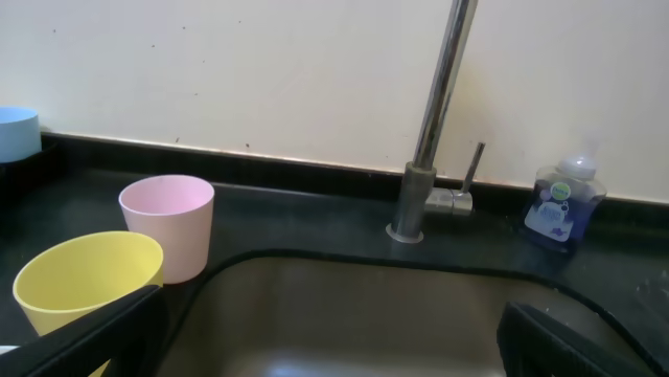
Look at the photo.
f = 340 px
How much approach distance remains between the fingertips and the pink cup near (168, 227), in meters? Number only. 0.131
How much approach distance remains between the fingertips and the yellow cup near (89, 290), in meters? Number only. 0.080
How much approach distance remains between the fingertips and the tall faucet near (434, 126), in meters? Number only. 0.262
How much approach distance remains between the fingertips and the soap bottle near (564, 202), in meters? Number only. 0.264
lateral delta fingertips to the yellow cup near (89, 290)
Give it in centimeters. 17.6 left
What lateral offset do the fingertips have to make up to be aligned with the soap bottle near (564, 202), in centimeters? 24.5 right
